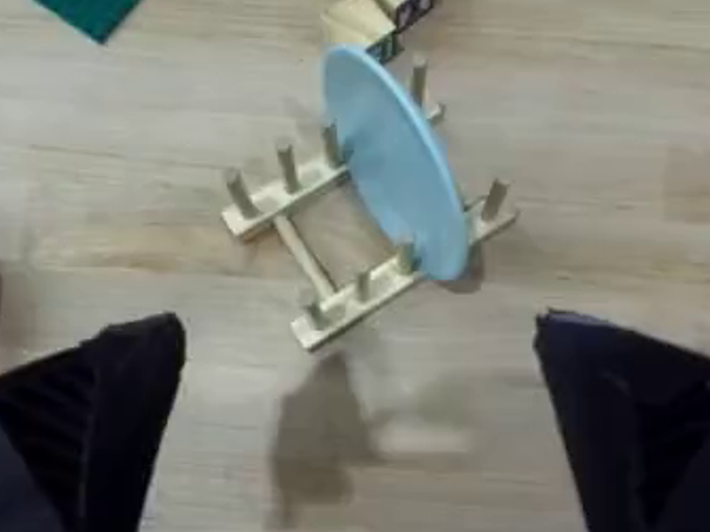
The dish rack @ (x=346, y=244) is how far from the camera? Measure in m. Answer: 0.405
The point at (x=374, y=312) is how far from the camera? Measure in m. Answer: 0.396
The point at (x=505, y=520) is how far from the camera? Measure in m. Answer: 0.371
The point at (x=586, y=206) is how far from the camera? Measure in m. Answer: 0.407
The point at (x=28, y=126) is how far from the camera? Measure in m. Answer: 0.427
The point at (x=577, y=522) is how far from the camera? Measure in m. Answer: 0.370
